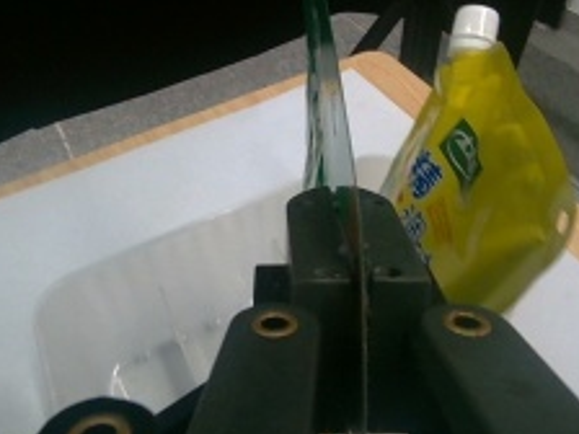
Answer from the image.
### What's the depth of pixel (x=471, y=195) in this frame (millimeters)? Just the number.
231

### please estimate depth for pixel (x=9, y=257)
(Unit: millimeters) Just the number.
435

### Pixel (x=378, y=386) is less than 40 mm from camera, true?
No

